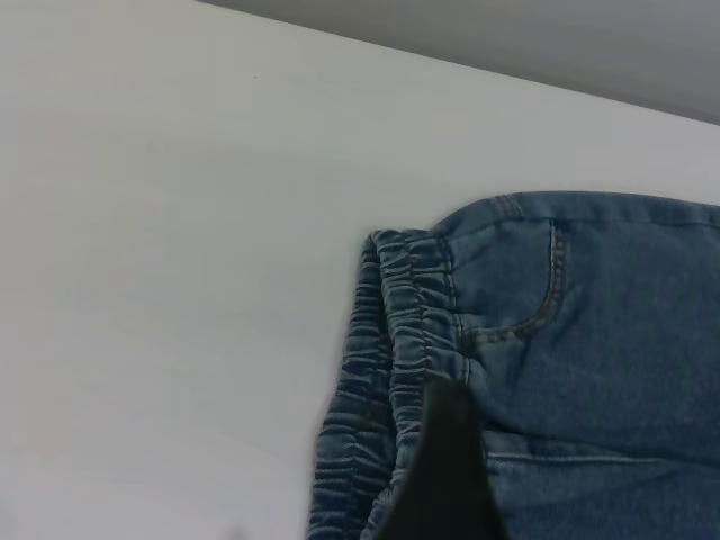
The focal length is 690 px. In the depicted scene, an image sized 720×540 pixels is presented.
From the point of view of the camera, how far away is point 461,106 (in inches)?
18.92

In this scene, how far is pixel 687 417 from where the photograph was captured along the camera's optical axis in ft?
1.27

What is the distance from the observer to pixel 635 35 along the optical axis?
0.53 meters

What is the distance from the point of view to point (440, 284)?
0.39 metres

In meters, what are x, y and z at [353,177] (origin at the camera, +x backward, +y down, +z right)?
(-0.430, -0.063, -0.009)

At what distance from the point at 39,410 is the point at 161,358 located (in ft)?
0.19

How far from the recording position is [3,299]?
13.68 inches

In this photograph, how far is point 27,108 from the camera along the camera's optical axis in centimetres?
40.3

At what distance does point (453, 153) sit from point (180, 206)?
0.18m

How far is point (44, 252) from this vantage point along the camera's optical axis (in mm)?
364

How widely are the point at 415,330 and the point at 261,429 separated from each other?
0.308 feet

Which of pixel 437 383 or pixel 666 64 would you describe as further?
pixel 666 64

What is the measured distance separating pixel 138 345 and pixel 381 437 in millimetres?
131

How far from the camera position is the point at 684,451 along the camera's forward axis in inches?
14.63

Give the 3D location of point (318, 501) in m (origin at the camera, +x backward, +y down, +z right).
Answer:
(-0.325, 0.105, -0.023)

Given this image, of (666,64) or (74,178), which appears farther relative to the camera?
(666,64)

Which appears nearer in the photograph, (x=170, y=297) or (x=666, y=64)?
(x=170, y=297)

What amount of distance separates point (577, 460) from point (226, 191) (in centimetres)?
24.3

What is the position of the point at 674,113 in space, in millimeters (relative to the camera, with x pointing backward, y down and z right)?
(-588, -140, 259)

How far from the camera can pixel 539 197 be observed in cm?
44.0

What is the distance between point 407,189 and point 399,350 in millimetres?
124
